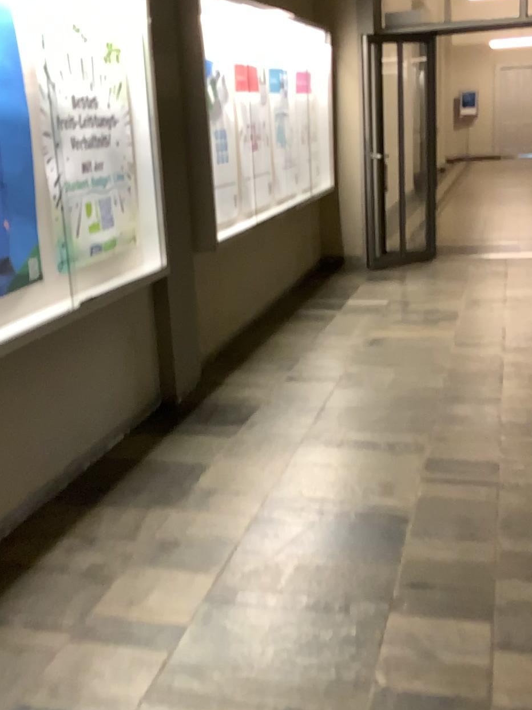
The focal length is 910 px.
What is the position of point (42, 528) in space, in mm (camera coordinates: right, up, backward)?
(-841, -649, -3442)

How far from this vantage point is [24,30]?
132 inches

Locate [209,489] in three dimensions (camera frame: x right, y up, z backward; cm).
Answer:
(-23, -54, -371)

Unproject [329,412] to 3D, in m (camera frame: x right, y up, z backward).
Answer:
(0.31, -0.28, -4.51)

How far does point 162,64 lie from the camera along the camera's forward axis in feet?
14.9

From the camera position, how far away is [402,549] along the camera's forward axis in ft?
10.2

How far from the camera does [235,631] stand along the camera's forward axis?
8.83 ft

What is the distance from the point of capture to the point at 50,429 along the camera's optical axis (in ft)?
12.3

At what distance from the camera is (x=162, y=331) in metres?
4.70

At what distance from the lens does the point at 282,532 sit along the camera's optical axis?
329cm

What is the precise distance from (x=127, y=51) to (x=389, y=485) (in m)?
2.32

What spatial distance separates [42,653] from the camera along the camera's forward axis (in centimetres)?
263

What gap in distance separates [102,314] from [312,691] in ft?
7.25

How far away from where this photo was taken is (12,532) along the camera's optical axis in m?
3.41

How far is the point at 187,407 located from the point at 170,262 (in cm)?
77

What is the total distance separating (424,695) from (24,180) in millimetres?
2262
